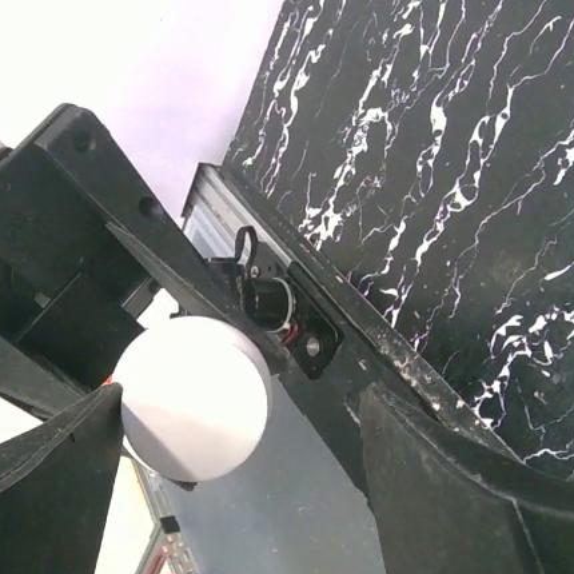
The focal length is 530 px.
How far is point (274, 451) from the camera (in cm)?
65.2
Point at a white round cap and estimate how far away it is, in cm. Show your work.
Position in the image: (196, 383)
Opposite edges: (178, 317), (213, 478)
Apparent size = √((213 − 178)² + (478 − 317)²) = 165 px
Real size ≈ 4.5 cm
Distance = focal length × real size / apparent size = 530 × 4.5 / 165 = 14.5 cm
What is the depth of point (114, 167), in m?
0.192
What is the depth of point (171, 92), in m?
0.726
